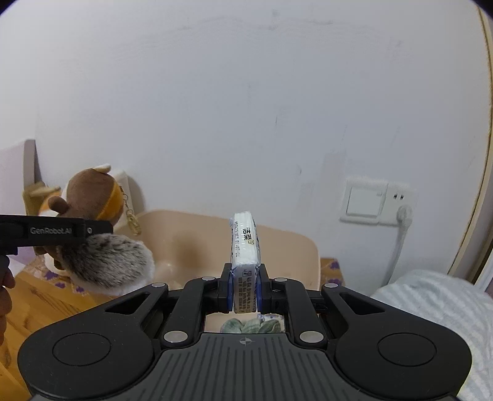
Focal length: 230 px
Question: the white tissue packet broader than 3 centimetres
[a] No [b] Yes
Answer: [a] No

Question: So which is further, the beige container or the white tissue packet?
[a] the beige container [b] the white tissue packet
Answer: [a] the beige container

